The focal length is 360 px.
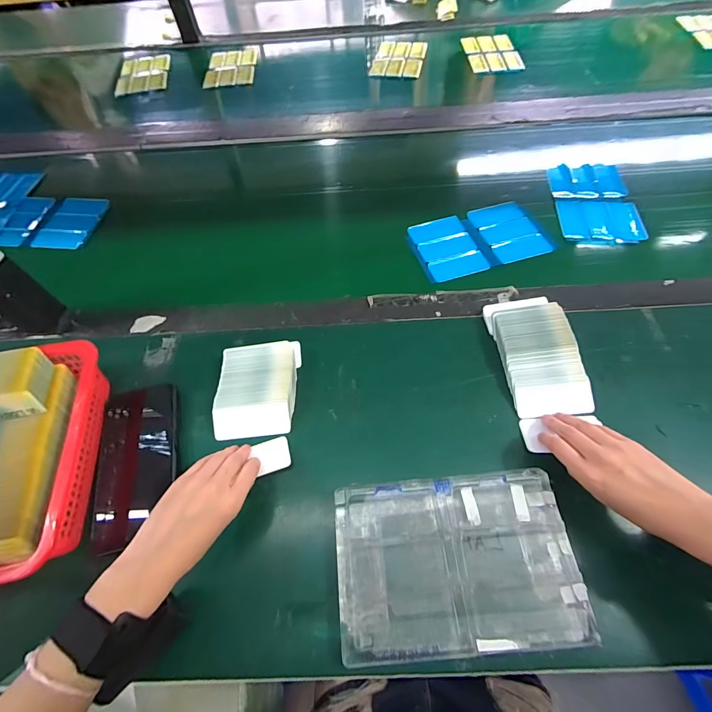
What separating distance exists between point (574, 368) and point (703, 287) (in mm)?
252

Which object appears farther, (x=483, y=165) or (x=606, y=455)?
(x=483, y=165)

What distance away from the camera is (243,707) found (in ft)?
1.28

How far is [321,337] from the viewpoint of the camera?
0.45 meters

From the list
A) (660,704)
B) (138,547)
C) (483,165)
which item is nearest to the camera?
(138,547)

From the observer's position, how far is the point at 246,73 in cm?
86.4

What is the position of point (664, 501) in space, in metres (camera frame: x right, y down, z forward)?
(0.237, 0.112, 0.275)

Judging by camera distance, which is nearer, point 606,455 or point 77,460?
point 606,455

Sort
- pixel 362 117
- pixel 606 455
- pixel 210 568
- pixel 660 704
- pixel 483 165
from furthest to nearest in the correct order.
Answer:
pixel 660 704 → pixel 362 117 → pixel 483 165 → pixel 210 568 → pixel 606 455

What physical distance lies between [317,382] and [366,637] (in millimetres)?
245

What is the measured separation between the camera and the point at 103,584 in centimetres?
25.5

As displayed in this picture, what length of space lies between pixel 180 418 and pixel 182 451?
0.04 meters

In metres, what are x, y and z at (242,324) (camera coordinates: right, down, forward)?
(-0.151, -0.042, 0.474)

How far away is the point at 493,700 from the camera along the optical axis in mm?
405

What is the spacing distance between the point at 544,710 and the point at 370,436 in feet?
1.24

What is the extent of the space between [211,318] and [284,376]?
0.16 m

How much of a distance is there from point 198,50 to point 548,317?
1.22 meters

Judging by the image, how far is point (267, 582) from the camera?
332mm

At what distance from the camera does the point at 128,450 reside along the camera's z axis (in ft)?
1.40

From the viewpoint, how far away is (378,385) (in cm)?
42.0

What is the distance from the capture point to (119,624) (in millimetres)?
240

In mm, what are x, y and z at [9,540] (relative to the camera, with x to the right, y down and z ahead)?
(-306, 162, 314)

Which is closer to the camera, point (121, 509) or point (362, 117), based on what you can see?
point (121, 509)
